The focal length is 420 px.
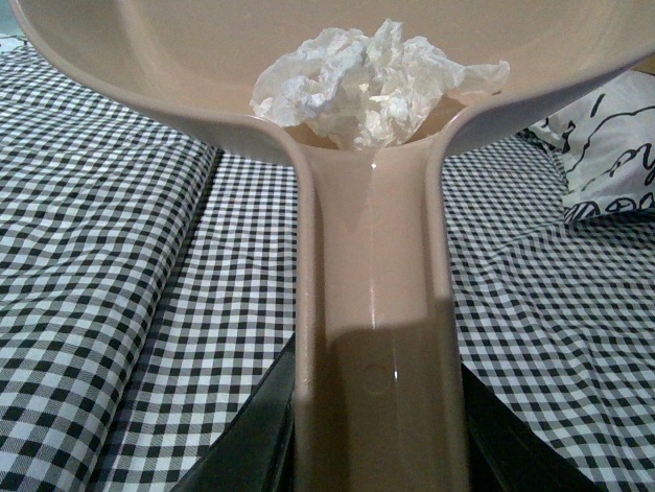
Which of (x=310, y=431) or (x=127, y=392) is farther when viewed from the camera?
(x=127, y=392)

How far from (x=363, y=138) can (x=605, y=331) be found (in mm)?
554

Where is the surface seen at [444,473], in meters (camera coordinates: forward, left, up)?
(0.072, -0.021, -0.040)

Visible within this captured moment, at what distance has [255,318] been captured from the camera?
494mm

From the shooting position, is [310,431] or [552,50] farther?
[552,50]

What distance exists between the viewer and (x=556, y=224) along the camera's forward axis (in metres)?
0.734

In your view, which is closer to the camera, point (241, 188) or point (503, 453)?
point (503, 453)

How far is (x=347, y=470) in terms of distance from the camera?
0.261 ft

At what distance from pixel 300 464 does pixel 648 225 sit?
91.9 cm

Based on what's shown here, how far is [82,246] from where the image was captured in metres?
0.459

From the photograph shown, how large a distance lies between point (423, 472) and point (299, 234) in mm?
50

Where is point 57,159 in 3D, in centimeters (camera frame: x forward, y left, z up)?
(57.8, 37.7, 12.1)

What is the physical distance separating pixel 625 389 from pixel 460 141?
0.512 meters

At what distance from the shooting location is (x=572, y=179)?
81.7 cm

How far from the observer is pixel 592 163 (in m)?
0.796

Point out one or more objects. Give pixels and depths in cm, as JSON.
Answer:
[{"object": "beige plastic dustpan", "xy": [181, 67], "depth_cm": 17.6}, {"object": "trash", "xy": [367, 85], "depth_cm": 12.2}]

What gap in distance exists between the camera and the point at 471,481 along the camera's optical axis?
7.2cm

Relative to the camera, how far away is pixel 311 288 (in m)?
0.078
